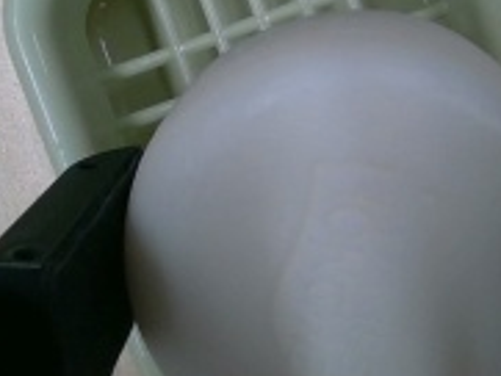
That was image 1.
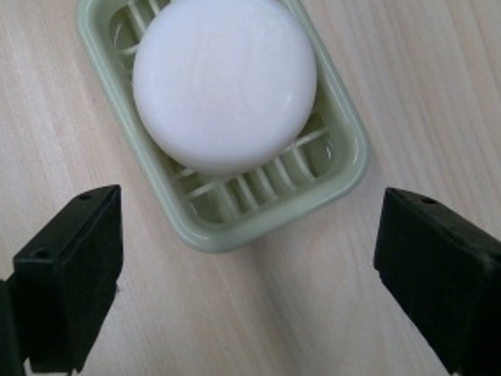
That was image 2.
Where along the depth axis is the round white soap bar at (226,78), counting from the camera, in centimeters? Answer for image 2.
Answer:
approx. 12.6 centimeters
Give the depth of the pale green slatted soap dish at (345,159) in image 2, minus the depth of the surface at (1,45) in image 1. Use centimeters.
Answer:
2.2 centimeters
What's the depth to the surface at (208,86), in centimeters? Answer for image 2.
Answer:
approx. 12.6 centimeters
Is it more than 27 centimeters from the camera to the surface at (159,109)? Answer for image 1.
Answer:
no
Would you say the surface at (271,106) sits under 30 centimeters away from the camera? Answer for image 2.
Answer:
yes
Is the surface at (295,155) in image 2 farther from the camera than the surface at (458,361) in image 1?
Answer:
yes
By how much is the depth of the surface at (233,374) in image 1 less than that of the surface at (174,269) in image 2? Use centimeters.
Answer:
10.0 centimeters
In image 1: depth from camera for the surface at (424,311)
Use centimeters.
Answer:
approx. 7.1 centimeters
